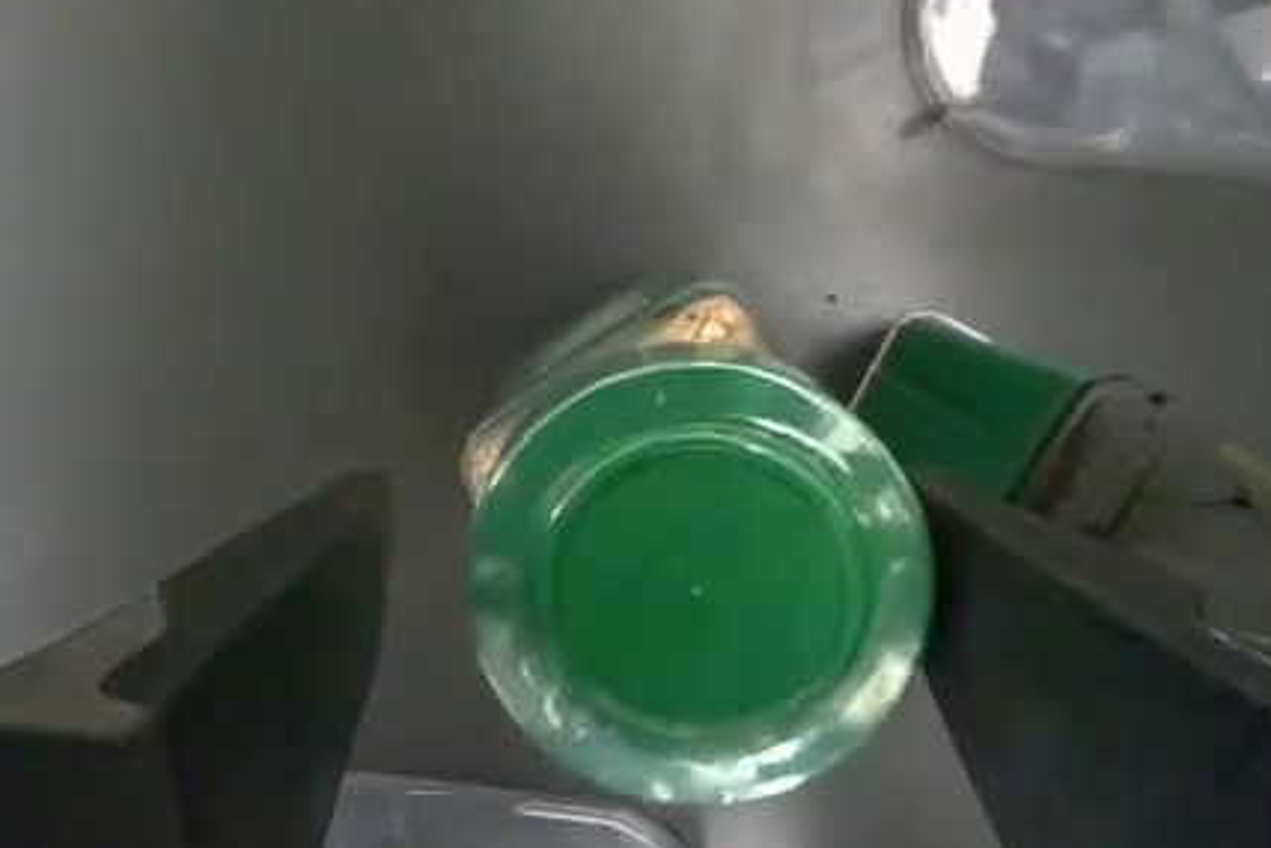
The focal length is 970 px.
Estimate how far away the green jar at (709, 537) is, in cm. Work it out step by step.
Real span ≈ 4.5 cm
Edges: (521, 726), (841, 406)
Apparent span = √((841 − 521)² + (726 − 406)²) = 453 px
Depth = focal length × real span ÷ apparent span = 970 × 4.5 ÷ 453 = 9.6 cm
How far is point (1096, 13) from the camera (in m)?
0.184
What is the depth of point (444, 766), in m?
0.214
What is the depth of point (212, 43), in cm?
19.6
